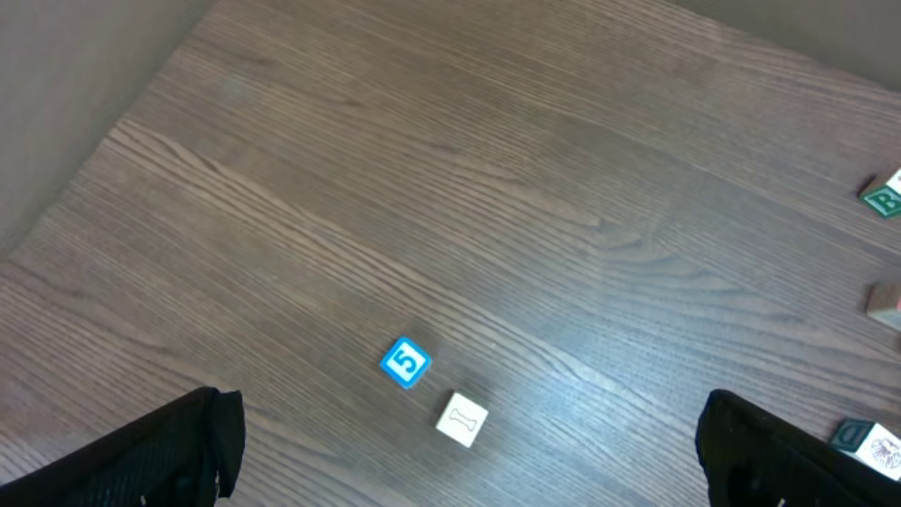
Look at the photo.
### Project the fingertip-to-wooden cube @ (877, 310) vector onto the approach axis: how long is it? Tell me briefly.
Approx. 9.6 inches.

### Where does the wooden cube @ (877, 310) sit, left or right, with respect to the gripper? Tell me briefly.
Right!

